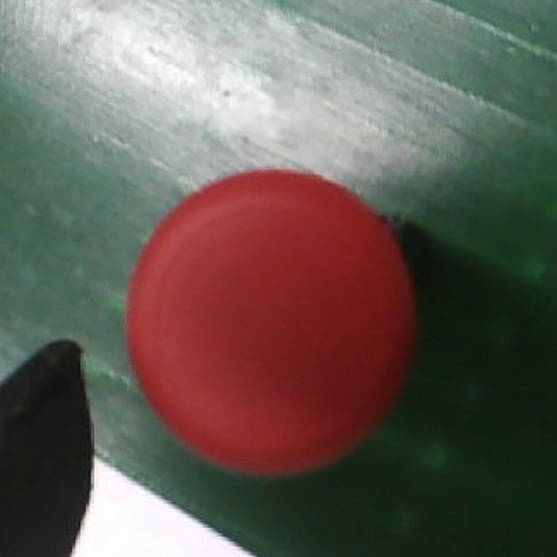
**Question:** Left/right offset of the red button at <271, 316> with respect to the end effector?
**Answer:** From here, 0.009 m left.

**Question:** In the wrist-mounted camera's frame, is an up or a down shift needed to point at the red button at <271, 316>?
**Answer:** Head up to aim at the red button at <271, 316>.

